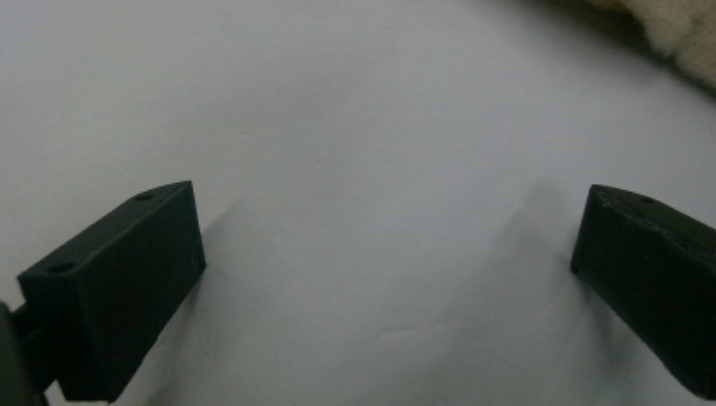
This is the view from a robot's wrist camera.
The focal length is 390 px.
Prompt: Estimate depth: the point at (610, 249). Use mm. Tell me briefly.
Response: The depth of the point at (610, 249) is 75 millimeters.

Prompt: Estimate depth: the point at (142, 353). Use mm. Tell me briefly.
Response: The depth of the point at (142, 353) is 67 millimeters.

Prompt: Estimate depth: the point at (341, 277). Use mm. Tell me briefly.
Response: The depth of the point at (341, 277) is 95 millimeters.

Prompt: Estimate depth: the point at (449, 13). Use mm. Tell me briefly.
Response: The depth of the point at (449, 13) is 135 millimeters.

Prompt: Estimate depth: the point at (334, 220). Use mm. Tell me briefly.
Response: The depth of the point at (334, 220) is 101 millimeters.

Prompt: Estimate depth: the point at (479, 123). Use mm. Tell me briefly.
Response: The depth of the point at (479, 123) is 116 millimeters.

